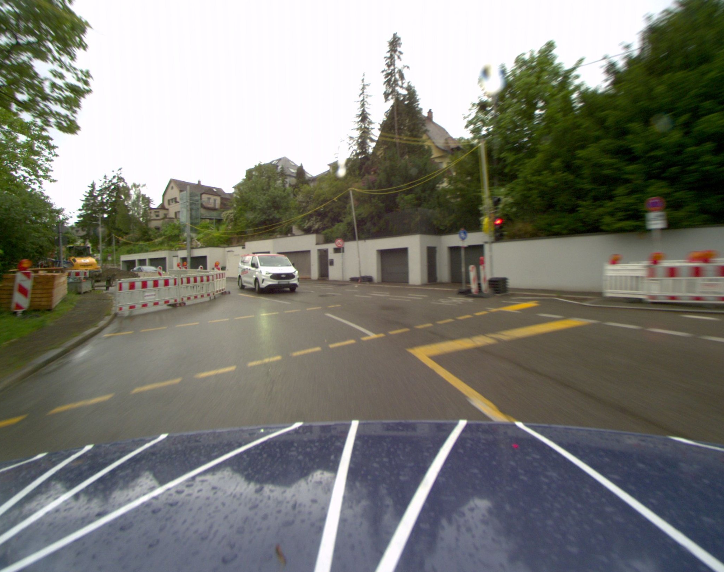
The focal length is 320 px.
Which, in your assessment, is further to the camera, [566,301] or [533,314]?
[566,301]

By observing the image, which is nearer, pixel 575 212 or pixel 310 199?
pixel 575 212

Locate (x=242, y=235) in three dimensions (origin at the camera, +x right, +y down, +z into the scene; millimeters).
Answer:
(-16368, -6891, 42482)

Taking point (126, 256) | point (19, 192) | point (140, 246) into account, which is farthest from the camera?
point (140, 246)

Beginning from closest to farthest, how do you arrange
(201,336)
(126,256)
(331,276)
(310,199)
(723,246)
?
(201,336) < (723,246) < (331,276) < (310,199) < (126,256)

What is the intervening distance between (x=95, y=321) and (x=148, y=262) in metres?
39.3

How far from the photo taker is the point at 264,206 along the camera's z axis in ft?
124

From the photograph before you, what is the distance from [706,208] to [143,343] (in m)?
15.1

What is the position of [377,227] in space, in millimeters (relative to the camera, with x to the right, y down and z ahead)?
(960, -3709, 19791)

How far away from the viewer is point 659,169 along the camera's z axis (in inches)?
355

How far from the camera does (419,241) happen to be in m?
17.3

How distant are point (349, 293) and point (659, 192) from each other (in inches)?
455

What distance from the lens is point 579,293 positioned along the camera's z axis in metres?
11.9

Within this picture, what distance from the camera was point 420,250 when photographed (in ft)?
56.8

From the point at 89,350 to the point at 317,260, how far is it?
59.4 feet

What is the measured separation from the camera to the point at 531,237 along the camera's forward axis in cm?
1301

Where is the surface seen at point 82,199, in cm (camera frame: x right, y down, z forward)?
(-5698, -1768, 6239)

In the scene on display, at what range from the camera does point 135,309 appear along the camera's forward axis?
9.80 metres

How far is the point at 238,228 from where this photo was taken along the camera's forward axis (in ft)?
138

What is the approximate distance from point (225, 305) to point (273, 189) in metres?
29.6

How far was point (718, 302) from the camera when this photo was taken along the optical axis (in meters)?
7.26

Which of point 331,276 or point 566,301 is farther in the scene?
point 331,276

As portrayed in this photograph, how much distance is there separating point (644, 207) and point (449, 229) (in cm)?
974
